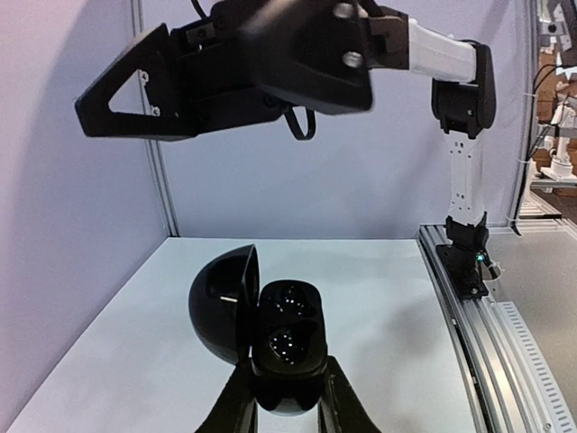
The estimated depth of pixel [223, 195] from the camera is eighty-five centimetres.
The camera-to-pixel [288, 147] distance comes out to seventy-seven centimetres.
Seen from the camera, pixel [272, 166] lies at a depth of eighty centimetres.
